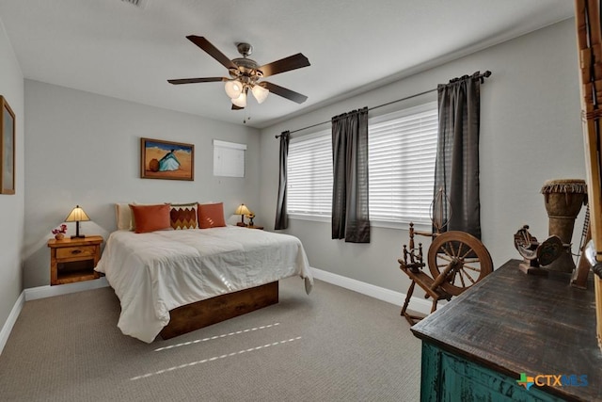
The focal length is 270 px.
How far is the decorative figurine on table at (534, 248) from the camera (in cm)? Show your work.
Edge pixels: (514, 247), (563, 247)
True size ≈ 22.2 cm
Apparent size = 563 - 514 = 49 px
Distance = focal length · true size / apparent size = 270 · 22.2 / 49 = 122.3 cm
